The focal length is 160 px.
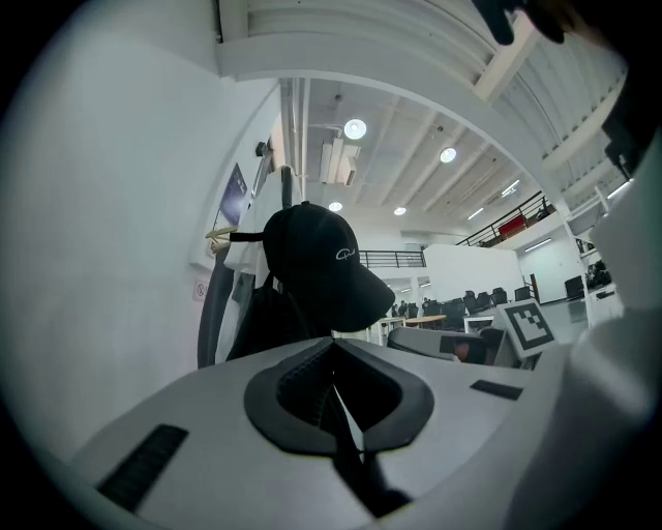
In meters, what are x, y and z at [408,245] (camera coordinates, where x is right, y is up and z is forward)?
(3.669, 0.799, 6.920)

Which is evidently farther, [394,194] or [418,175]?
[394,194]

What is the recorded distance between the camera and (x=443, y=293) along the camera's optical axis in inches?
210.41

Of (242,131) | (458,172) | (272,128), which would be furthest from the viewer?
(458,172)

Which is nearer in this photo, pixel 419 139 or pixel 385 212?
pixel 419 139

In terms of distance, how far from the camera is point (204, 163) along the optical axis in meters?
0.640

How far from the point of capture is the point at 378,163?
4878 mm

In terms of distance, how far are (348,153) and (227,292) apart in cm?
468.6

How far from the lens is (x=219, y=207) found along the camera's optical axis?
839 mm

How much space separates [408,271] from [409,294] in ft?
3.552

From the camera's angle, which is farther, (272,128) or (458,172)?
(458,172)

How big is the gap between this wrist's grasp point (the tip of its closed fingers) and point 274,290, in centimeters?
16.6

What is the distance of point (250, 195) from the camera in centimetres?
135.1

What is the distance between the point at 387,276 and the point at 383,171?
4197 mm

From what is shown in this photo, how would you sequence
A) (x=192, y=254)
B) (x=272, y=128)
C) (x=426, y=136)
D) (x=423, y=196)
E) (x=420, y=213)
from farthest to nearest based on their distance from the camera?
(x=420, y=213)
(x=423, y=196)
(x=426, y=136)
(x=272, y=128)
(x=192, y=254)

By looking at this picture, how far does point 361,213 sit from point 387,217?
4.330 feet

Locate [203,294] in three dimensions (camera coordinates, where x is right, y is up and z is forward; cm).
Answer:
(-71.6, -17.9, 72.7)

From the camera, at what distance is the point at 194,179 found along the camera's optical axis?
59.4cm

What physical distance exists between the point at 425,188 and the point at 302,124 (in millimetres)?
5884

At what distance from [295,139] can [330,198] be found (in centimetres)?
349.2

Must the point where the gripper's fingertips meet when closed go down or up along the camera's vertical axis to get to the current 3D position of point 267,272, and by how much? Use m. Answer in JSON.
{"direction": "up", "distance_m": 0.034}

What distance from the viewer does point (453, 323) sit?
3510 millimetres

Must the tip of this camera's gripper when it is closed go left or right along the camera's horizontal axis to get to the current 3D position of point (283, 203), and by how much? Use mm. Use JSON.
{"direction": "left", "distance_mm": 118}

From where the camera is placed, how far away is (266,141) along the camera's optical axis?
1.633 meters

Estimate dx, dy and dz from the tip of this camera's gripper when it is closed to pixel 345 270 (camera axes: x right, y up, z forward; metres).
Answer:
(0.015, 0.041, 0.124)

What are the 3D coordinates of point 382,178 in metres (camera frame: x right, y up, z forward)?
(2.059, 3.360, 5.618)

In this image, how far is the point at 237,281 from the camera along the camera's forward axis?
44.9cm
